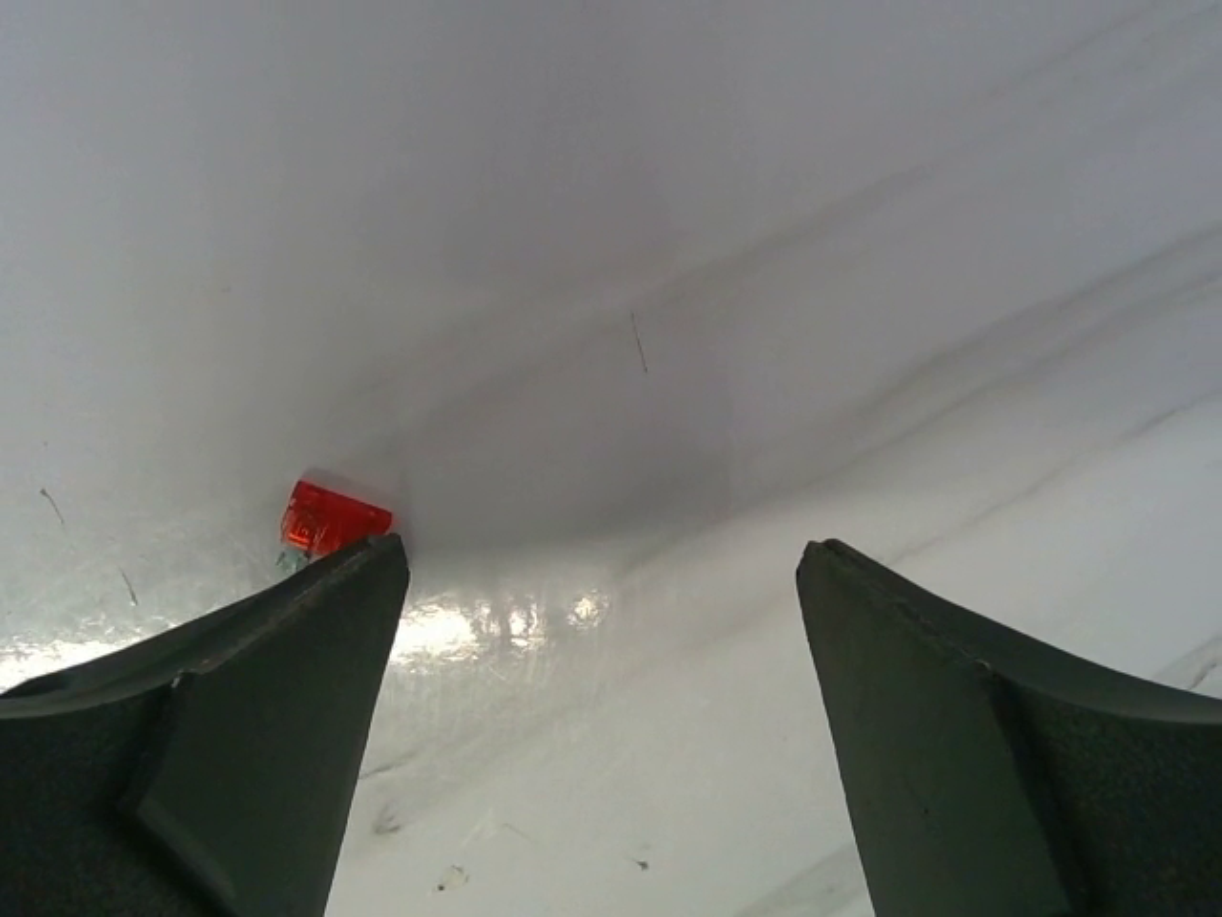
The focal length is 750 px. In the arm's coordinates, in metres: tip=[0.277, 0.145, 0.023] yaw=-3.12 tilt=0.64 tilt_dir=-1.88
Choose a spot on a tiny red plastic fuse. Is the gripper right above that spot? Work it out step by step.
Tiny red plastic fuse: pixel (325, 520)
Where the gripper would land: (576, 533)
Error right in the picture ~ -0.050 m
Error up in the picture ~ 0.008 m
Picture right, in the arm's axes = (cos(yaw), sin(yaw)) = (cos(-3.12), sin(-3.12)) = (-1.000, -0.022)
Picture up, in the arm's axes = (-sin(yaw), cos(yaw)) = (0.022, -1.000)
Move = error right * picture right + error up * picture up = -0.050 * (-1.000, -0.022) + 0.008 * (0.022, -1.000) = (0.050, -0.007) m
Target = tip + move = (0.277, 0.145) + (0.050, -0.007) = (0.327, 0.138) m
Length of the move = sqrt(0.050**2 + (-0.007)**2) = 0.050 m
Lined up (within 0.02 m)? 0.050 >= 0.02, so no
